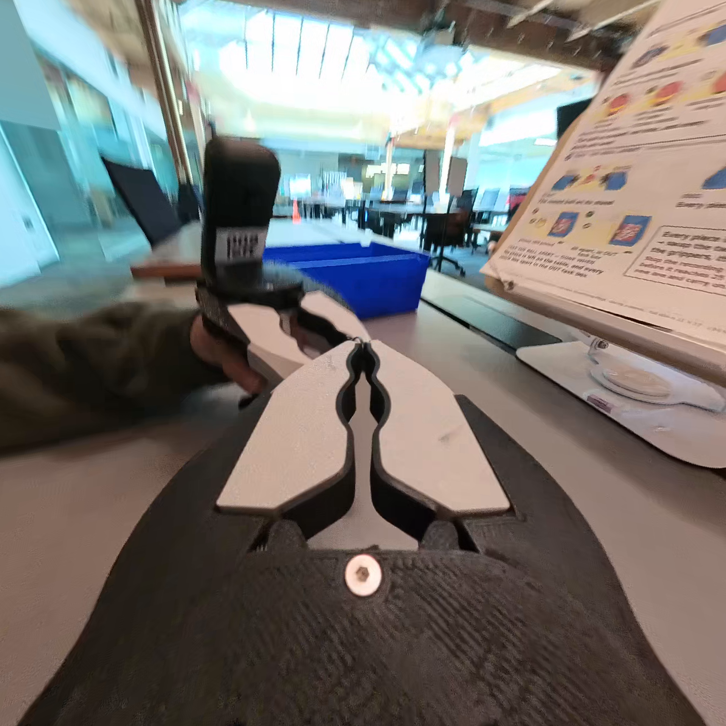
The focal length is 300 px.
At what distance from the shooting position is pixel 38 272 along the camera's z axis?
145.90 inches

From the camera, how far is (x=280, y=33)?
4653 mm

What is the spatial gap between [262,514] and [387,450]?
0.032m

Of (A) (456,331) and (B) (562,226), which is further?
(A) (456,331)

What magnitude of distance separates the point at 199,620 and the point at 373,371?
3.18 inches

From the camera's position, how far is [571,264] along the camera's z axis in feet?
0.980

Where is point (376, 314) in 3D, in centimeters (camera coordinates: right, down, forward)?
(2.4, -8.6, 53.9)

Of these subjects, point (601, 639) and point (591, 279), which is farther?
point (591, 279)

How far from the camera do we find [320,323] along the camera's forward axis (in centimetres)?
21.1

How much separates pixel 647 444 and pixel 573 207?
9.50 inches

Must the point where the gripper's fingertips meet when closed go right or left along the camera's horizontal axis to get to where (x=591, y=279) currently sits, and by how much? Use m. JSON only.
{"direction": "right", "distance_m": 0.208}

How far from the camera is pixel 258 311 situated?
0.650 feet

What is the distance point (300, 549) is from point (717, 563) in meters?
0.272

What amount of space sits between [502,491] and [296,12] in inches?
233.07

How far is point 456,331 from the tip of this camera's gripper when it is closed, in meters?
0.388

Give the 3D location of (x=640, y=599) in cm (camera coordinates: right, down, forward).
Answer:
(15.1, 12.9, 16.6)

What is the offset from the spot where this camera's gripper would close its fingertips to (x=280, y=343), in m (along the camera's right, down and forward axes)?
(-0.048, -0.003, 0.031)

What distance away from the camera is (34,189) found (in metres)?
3.906

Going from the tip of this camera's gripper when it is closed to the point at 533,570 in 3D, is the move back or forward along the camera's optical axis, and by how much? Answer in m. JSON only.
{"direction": "back", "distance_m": 0.090}

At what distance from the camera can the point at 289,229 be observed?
1.379m

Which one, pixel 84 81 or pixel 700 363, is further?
pixel 84 81

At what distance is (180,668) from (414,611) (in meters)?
0.033

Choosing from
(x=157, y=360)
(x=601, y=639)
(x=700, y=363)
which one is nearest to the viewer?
(x=601, y=639)

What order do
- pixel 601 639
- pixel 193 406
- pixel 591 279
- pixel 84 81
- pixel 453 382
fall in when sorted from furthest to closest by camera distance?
pixel 84 81 → pixel 453 382 → pixel 193 406 → pixel 591 279 → pixel 601 639

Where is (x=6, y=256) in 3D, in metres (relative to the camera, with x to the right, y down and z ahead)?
(-3.859, -1.156, 3.295)

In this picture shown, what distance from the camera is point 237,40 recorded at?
181.68 inches

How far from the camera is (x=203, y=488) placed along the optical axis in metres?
0.068
